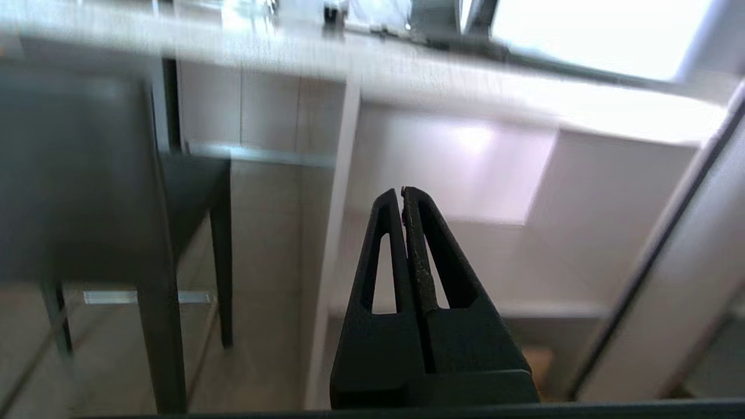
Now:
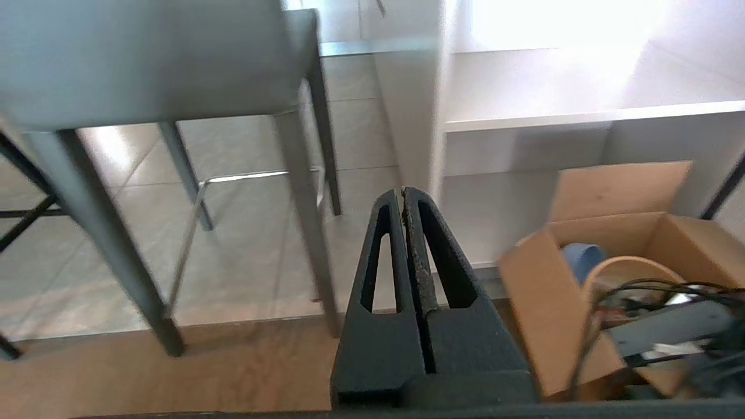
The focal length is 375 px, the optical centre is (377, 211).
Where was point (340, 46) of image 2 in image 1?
[271, 154]
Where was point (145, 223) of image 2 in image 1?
out of view
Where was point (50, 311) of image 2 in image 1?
out of view
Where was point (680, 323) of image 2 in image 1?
out of view
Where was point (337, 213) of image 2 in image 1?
[227, 344]
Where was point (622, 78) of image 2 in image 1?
[499, 266]
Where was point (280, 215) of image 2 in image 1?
hidden
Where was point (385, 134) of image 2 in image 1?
[297, 255]
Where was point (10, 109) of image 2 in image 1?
out of view
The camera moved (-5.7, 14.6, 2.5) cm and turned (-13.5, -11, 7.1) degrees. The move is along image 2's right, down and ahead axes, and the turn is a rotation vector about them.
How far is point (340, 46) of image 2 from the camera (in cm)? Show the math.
Same point in image 1: (271, 154)
Lens distortion: small
Without the rotation = (271, 154) rotated by (13.5, 11, -7.1) degrees = (330, 72)
Disparity in y = 72 - 46 = 26 px
Pixels from centre = 72 - 211 = -139 px
Depth = (focal length × move down - pixels from centre × move ahead) / disparity = (375 × 14.6 - (-139) × 2.5) / 26 = (5475 - (-347.5)) / 26 = 5822.5 / 26 = 223.9 cm
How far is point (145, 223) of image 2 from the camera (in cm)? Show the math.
Same point in image 1: out of view, so can't triangulate
Estimated depth ≈ 115.1 cm
